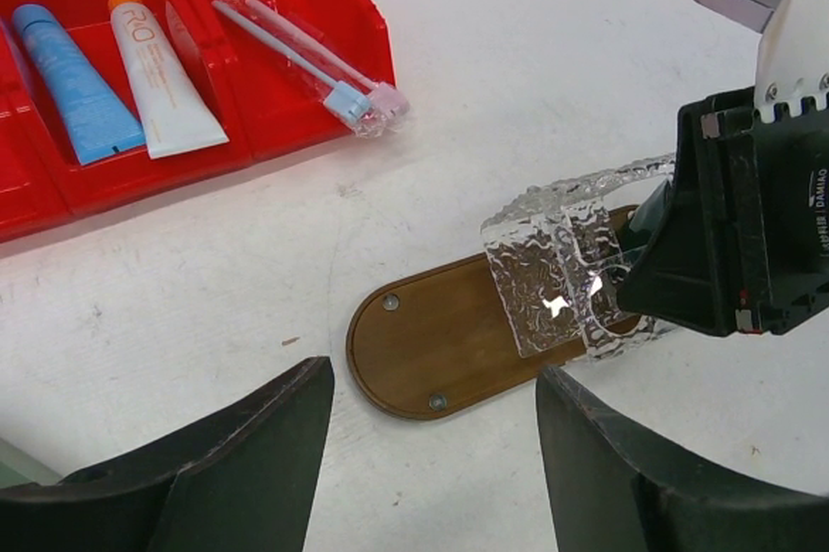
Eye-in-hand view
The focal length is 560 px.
Query: The red three-compartment bin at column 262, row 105 sideways from the fingers: how far? Tell me briefly.
Result: Close to 5.1 inches to the left.
Query: depth of the red three-compartment bin
Tell me briefly.
Result: Estimated at 15.2 inches.
